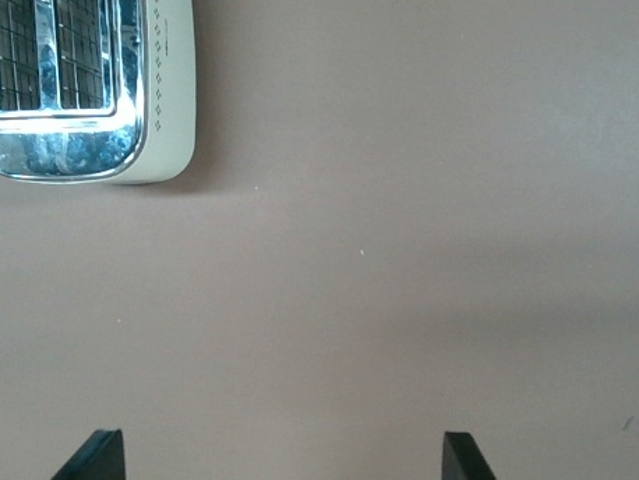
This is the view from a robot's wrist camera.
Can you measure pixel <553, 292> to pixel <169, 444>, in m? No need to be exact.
They're about 0.49 m apart.
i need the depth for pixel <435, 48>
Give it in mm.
I'd estimate 591 mm.
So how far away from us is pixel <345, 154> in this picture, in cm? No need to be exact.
Looks like 60 cm.
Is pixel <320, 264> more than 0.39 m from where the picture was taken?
yes
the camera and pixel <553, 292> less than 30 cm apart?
no
